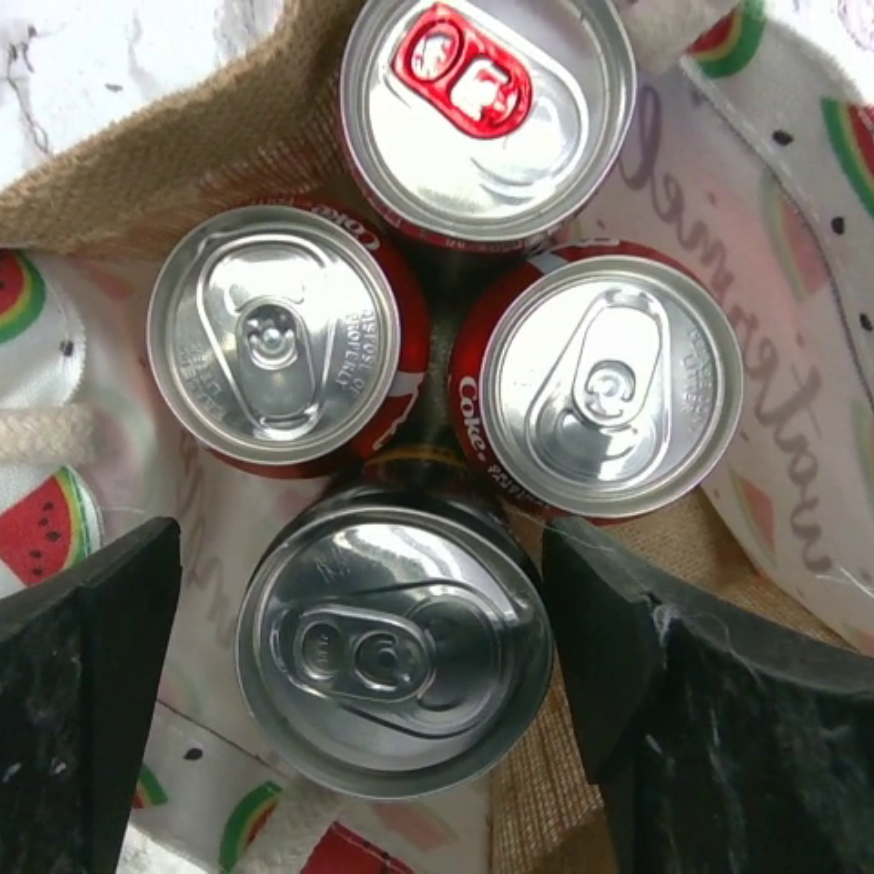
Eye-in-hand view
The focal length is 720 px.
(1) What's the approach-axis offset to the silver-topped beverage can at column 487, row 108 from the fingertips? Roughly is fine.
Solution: approx. 5 centimeters
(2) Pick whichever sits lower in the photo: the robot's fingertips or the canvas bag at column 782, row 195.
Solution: the robot's fingertips
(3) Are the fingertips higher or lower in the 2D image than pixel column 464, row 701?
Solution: higher
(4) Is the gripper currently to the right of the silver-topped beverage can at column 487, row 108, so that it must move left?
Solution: nope
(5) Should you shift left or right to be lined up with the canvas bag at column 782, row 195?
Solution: right
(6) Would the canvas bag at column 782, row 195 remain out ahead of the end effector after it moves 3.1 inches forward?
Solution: nope
